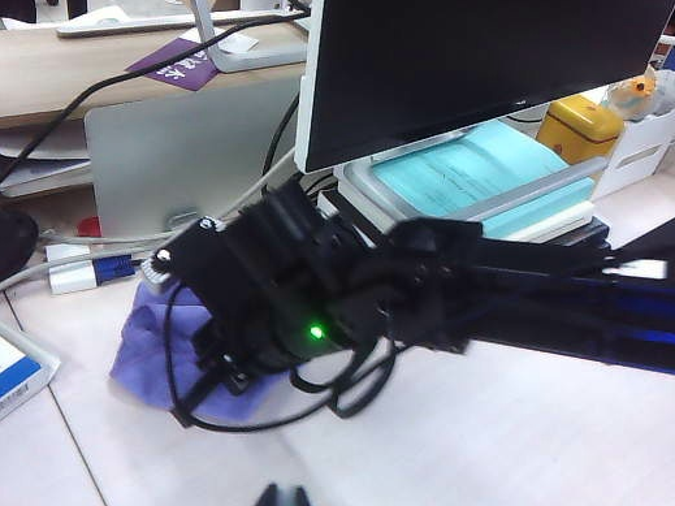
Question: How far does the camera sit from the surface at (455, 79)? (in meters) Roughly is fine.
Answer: 0.51 meters

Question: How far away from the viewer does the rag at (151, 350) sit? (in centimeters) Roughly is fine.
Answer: 49 centimeters

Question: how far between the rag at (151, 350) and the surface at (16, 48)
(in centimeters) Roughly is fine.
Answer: 40 centimeters

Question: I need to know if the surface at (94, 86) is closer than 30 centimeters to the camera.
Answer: no

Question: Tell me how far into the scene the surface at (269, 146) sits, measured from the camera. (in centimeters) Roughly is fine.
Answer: 66 centimeters

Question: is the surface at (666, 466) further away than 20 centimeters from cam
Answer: yes

